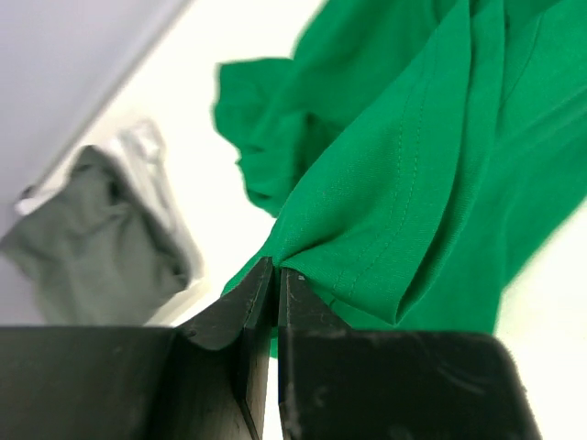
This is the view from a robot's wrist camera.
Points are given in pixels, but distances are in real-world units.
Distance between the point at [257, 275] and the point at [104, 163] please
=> Roughly 0.311 metres.
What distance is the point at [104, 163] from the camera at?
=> Roughly 0.362 metres.
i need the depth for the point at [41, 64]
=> Roughly 0.392 metres.
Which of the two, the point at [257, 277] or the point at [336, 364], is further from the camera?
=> The point at [257, 277].
